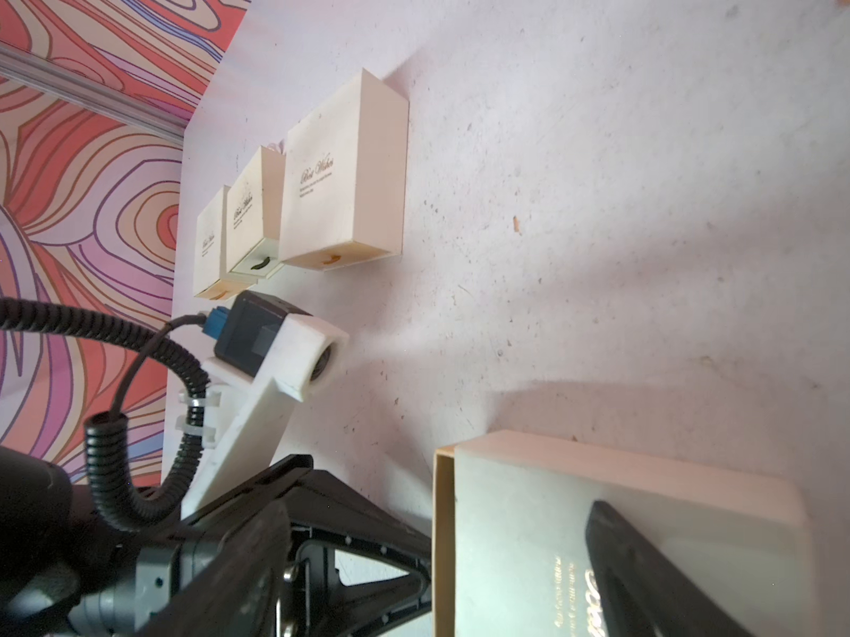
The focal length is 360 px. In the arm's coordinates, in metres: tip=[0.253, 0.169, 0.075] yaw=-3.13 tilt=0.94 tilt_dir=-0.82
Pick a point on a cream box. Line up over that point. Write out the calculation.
Cream box: pixel (215, 284)
Going straight down, the gripper lands at: (505, 495)
Gap right in the image: about -0.339 m
Gap up in the image: about 0.125 m
Image right, in the arm's axes = (cos(yaw), sin(yaw)) = (cos(-3.13), sin(-3.13)) = (-1.000, -0.012)
Image up, in the arm's axes = (-sin(yaw), cos(yaw)) = (0.012, -1.000)
Move = gap right * image right + gap up * image up = -0.339 * (-1.000, -0.012) + 0.125 * (0.012, -1.000) = (0.341, -0.121) m
Goal = tip + move = (0.253, 0.169) + (0.341, -0.121) = (0.594, 0.048) m
Length of the move = sqrt(0.341^2 + (-0.121)^2) = 0.362 m
Lined up already (within 0.02 m)? 0.362 >= 0.02, so no
